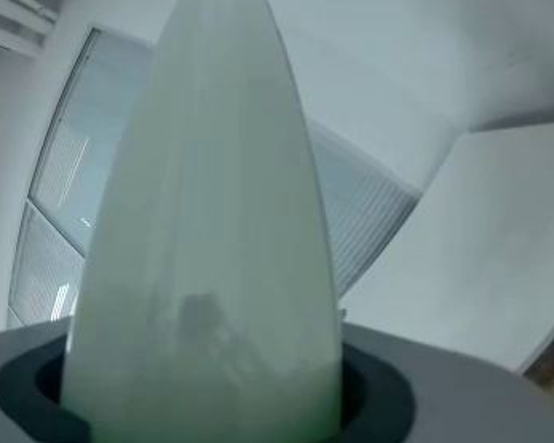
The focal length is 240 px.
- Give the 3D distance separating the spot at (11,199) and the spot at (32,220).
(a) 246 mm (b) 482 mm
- a
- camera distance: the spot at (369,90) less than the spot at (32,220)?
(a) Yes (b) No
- a
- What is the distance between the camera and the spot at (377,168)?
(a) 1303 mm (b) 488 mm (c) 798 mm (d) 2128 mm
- c
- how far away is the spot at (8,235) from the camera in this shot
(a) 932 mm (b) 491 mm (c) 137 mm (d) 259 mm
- a
